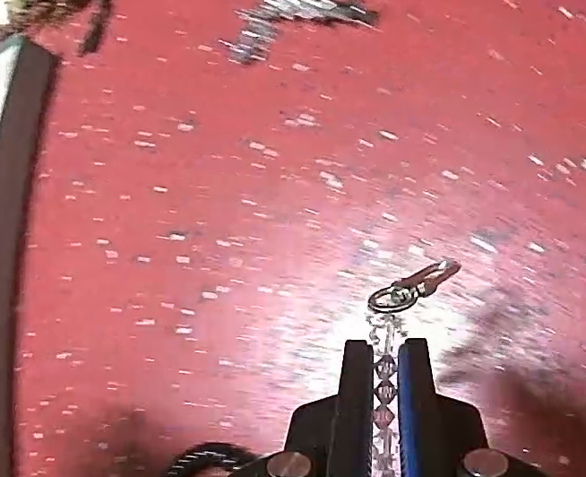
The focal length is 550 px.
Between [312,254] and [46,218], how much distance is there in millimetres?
185

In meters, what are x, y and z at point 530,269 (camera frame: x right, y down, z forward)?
(0.082, 0.011, 0.177)

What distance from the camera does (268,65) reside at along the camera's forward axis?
258 millimetres

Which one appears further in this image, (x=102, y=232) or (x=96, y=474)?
(x=102, y=232)

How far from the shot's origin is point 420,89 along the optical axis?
0.708ft

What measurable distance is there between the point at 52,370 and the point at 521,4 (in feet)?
0.971

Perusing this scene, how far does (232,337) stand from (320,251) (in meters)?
0.052

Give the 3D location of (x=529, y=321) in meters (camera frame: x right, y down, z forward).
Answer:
(0.080, 0.029, 0.173)

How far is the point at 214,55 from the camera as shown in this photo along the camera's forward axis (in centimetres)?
27.8

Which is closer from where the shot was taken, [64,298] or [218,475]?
[218,475]

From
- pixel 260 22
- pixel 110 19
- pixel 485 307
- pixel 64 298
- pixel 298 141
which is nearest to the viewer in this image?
pixel 485 307

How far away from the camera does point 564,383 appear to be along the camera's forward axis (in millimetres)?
163

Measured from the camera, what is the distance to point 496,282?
183mm

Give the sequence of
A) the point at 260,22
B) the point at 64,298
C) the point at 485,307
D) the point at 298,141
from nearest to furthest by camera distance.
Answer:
the point at 485,307 < the point at 298,141 < the point at 260,22 < the point at 64,298

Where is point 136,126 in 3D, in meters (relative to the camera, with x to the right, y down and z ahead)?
(-0.088, -0.060, 0.292)

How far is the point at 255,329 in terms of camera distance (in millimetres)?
224

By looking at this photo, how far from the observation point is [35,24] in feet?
1.297

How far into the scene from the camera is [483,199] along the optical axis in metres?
0.192

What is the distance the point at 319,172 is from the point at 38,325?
7.46 inches

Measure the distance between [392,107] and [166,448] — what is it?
0.179 meters

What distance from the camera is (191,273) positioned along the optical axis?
247mm

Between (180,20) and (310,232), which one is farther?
(180,20)

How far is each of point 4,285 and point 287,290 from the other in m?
0.195
